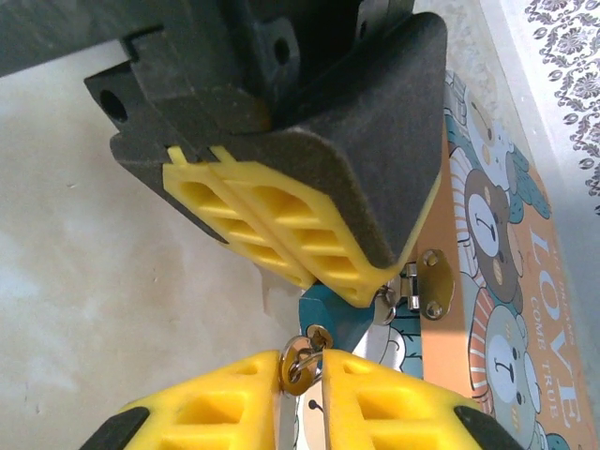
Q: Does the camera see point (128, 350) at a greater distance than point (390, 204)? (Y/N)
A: Y
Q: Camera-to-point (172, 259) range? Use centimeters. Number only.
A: 13.9
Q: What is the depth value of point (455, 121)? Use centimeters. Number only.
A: 13.7
